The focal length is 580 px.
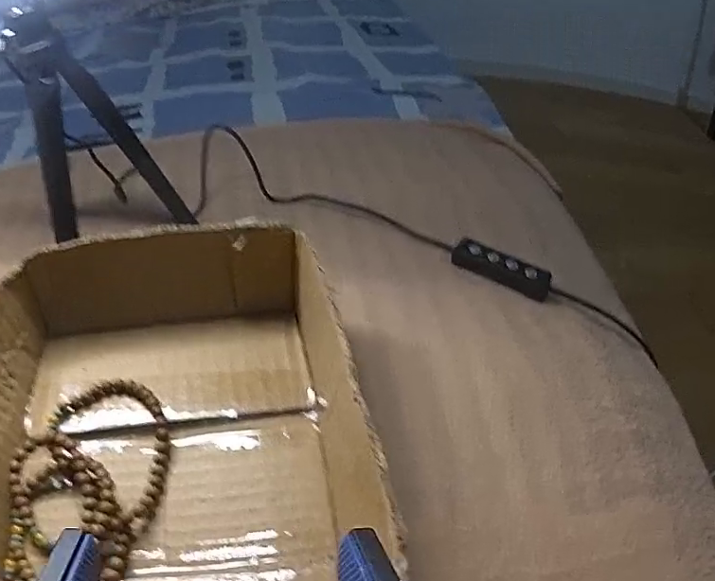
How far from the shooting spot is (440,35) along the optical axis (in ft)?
5.172

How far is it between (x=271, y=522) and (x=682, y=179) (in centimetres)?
146.1

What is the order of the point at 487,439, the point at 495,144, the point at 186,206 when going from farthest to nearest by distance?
the point at 495,144, the point at 186,206, the point at 487,439

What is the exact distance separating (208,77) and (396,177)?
363 millimetres

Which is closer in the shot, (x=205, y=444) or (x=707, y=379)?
(x=205, y=444)

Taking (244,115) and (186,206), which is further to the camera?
(244,115)

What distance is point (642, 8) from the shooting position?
1.546 metres

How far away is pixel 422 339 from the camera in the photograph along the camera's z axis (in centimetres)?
34.4

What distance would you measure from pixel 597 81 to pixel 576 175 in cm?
69.2

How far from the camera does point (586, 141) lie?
1.399 metres

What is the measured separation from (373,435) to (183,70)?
2.229 ft

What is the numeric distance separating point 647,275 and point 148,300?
950mm

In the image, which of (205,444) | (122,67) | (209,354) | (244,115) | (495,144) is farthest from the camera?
(122,67)

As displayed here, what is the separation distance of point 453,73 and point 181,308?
0.573 m

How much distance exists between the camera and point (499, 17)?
1557 millimetres

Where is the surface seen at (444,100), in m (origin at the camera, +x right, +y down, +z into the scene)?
(0.109, -0.222, 0.656)

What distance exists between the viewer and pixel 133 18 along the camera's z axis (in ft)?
3.192

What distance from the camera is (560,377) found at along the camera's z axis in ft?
1.083

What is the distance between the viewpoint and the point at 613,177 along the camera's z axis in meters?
1.269

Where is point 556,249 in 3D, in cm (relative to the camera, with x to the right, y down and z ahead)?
(15.5, -3.6, 43.4)

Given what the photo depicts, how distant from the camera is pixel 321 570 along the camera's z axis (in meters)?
0.226

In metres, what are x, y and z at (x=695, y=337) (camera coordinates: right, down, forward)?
(0.591, 0.051, 0.885)
